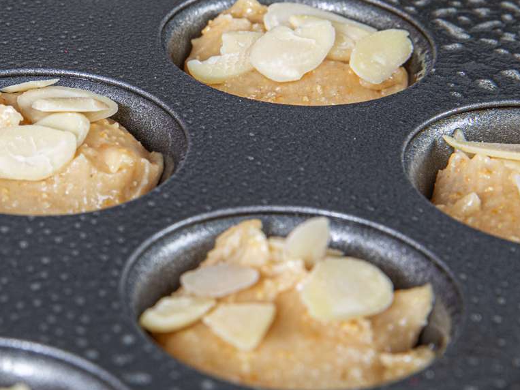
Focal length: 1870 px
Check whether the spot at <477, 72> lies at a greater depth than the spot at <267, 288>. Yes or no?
Yes
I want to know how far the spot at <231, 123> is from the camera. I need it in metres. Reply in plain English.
The spot at <231, 123> lies at roughly 0.328 metres from the camera.
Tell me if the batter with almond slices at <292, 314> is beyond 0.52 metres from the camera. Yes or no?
No
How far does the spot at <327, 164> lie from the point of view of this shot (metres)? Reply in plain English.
As far as I can tell, the spot at <327, 164> is 0.318 metres from the camera.
